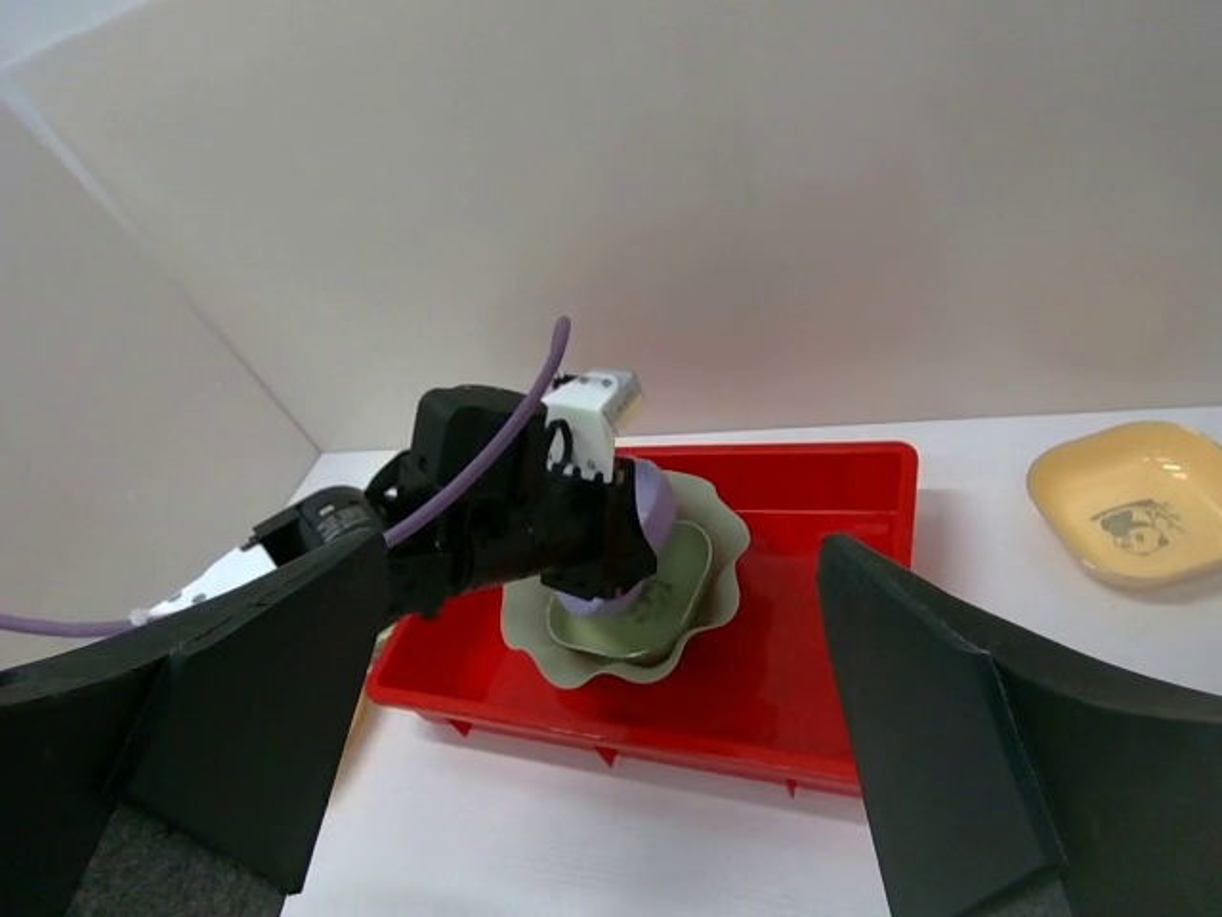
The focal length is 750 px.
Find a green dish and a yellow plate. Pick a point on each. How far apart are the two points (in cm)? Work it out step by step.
Green dish: at (638, 635), depth ≈ 62.6 cm
Yellow plate: at (1131, 495), depth ≈ 60.7 cm
Offset in the image plane ≈ 41.9 cm
Depth offset = 62.6 − 60.7 = 1.9 cm
Distance = √(offset in the image plane² + depth offset²) = √(41.9² + 1.9²) = 41.9 cm
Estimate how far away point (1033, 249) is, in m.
0.582
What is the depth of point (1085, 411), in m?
0.681
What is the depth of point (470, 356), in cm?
84.6
